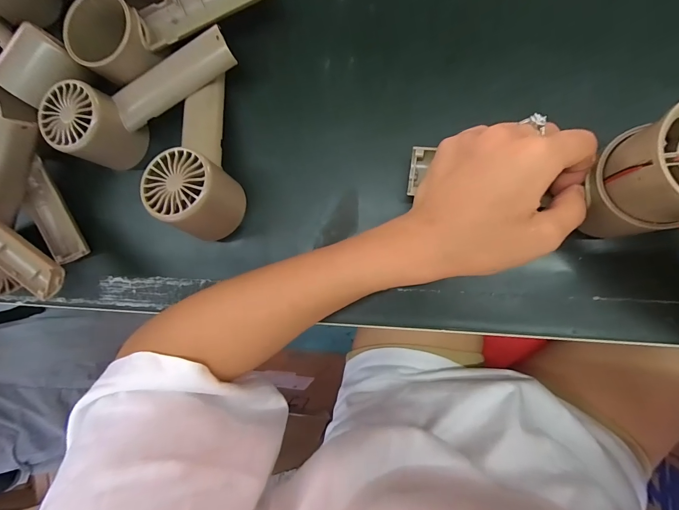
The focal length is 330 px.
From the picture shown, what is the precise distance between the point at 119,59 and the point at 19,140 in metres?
0.10

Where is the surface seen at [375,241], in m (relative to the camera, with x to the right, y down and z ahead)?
(0.022, -0.008, 0.202)

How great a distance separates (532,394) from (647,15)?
1.076 feet

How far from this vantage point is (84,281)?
0.981ft

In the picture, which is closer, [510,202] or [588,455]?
[510,202]

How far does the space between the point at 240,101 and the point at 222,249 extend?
0.12 metres

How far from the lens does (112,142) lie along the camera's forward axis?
0.26m

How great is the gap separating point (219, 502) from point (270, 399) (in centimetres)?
9.3

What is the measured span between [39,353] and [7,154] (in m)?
0.45

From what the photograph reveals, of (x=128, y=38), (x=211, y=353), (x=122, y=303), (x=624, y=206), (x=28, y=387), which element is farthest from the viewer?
(x=28, y=387)

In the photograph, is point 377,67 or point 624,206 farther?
point 377,67

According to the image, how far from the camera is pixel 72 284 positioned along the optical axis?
0.30m

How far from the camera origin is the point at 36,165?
27.6cm

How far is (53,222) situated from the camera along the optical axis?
0.29 meters

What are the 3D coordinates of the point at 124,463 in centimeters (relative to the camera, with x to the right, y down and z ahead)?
(-10.5, 10.2, 15.9)

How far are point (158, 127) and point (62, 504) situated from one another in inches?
10.88

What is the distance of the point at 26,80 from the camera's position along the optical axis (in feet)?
0.82

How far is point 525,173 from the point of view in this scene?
15.9cm

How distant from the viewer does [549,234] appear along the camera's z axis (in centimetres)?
16.9

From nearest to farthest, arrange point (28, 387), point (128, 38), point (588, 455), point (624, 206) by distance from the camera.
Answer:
point (624, 206) → point (128, 38) → point (588, 455) → point (28, 387)

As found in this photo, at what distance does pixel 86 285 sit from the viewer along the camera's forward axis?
0.980ft

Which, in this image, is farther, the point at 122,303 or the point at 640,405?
the point at 640,405

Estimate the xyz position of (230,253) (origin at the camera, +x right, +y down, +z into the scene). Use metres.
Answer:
(-0.093, -0.001, 0.276)
